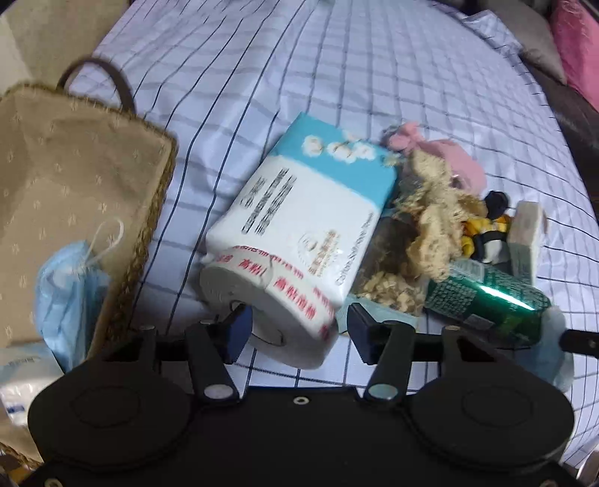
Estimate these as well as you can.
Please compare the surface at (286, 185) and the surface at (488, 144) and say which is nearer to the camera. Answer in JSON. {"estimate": "surface at (286, 185)"}
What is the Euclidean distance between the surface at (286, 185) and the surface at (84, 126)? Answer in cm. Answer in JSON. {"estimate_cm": 16.4}
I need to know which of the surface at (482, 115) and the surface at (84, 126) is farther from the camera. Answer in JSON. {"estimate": "surface at (482, 115)"}
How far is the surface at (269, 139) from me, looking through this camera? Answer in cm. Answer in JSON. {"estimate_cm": 26.4}
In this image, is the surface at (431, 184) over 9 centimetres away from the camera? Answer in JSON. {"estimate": true}
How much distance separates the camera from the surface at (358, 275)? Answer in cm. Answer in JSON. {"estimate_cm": 19.1}
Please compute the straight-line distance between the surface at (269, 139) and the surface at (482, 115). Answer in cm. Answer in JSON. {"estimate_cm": 29.6}
